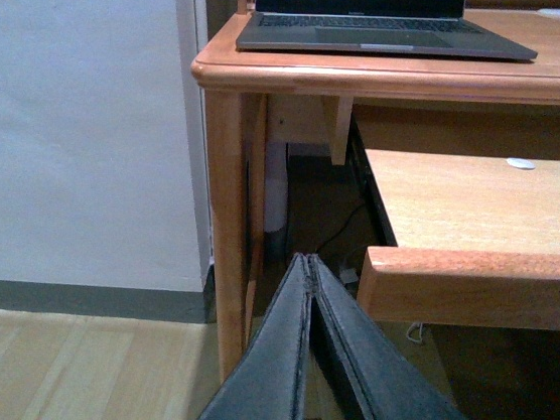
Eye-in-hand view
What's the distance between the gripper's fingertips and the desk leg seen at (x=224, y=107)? 31.4 cm
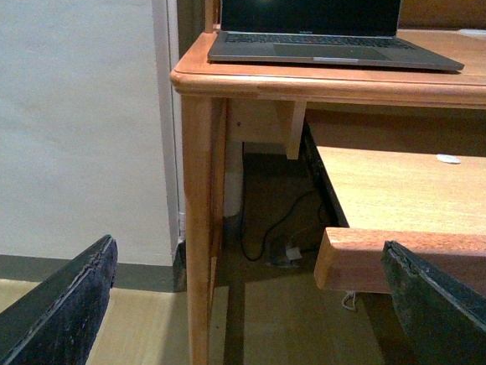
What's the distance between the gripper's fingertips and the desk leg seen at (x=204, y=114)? 30.8 cm
